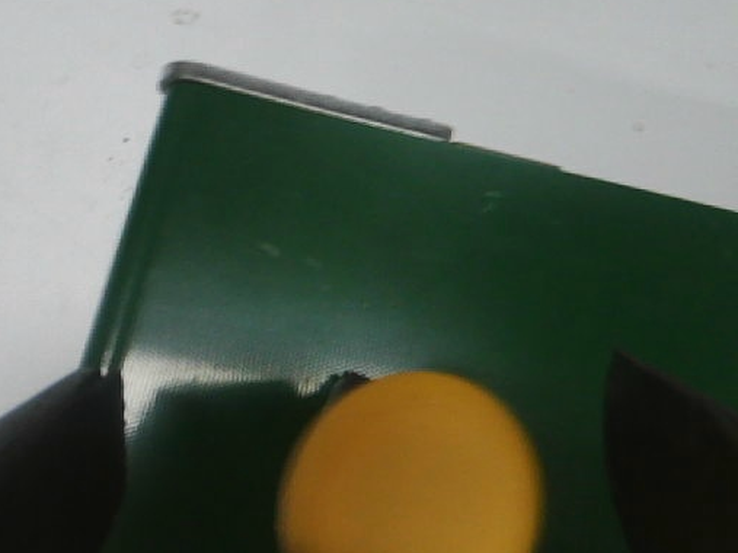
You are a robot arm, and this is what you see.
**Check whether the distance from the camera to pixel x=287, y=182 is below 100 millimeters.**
No

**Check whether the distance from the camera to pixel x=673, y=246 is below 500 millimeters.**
Yes

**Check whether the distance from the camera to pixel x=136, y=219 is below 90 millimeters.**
No

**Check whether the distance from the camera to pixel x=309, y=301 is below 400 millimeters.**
Yes

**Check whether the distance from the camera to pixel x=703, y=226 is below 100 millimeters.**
No

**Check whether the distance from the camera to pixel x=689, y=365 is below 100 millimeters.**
No

